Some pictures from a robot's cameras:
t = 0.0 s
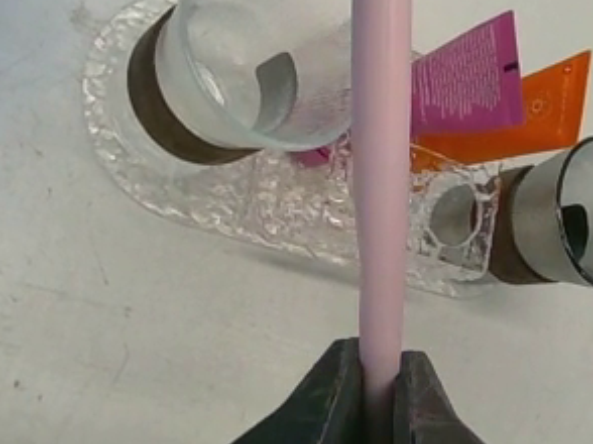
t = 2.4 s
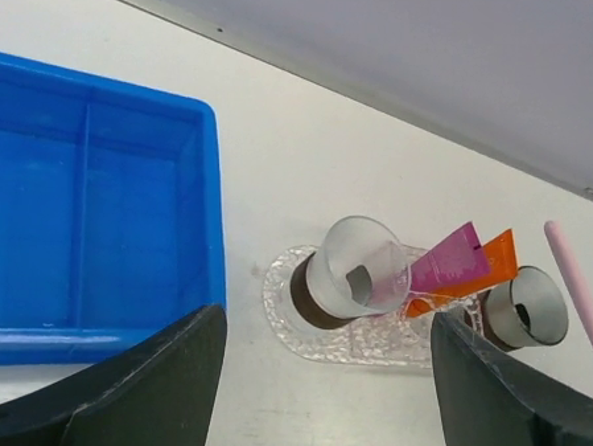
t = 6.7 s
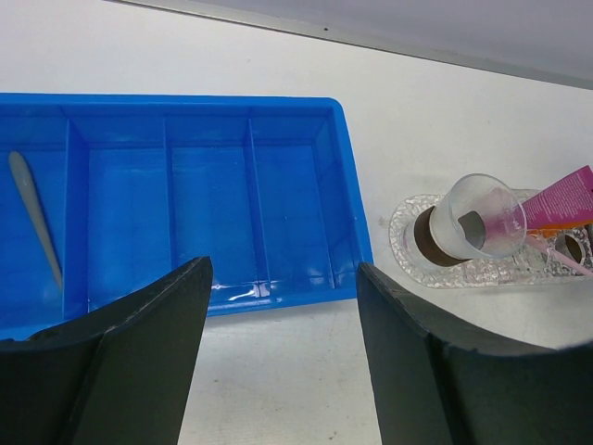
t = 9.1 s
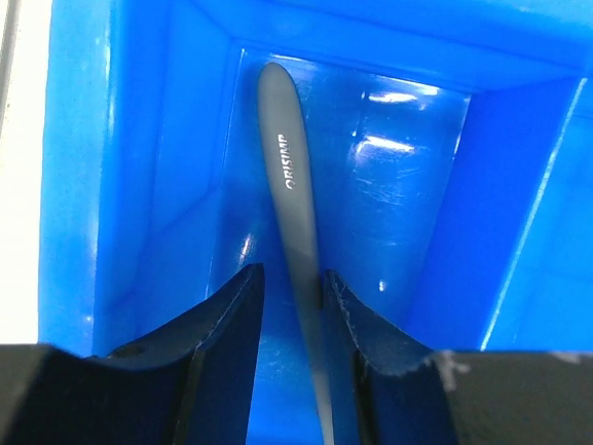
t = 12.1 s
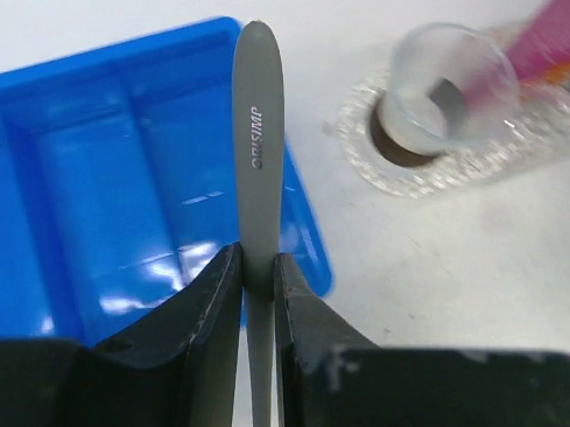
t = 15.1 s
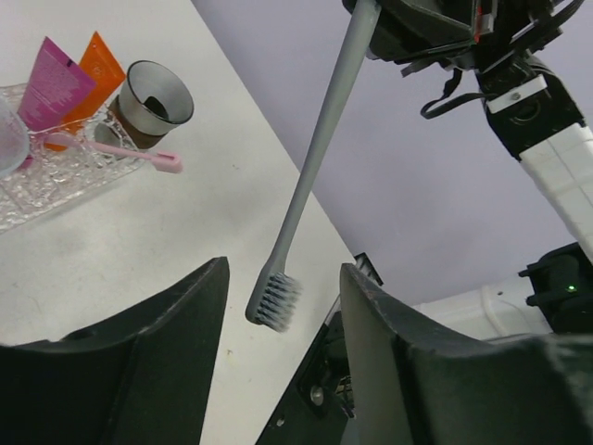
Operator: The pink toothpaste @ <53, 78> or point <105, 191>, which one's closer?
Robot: That's the pink toothpaste @ <53, 78>.
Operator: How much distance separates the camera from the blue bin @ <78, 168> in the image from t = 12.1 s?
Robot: Looks like 35.4 cm.
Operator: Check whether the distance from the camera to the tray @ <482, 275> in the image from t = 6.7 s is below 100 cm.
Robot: Yes.
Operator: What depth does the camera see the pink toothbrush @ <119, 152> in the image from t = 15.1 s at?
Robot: Looks like 36.8 cm.
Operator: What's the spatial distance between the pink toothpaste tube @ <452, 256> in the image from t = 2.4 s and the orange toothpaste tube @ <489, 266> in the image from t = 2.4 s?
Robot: ~3.5 cm
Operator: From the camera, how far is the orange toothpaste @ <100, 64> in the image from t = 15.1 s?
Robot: Looks like 32.3 cm.
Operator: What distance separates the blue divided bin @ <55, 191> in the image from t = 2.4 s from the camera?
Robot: It's about 43.2 cm away.
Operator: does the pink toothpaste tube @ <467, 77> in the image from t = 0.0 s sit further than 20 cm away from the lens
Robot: Yes.
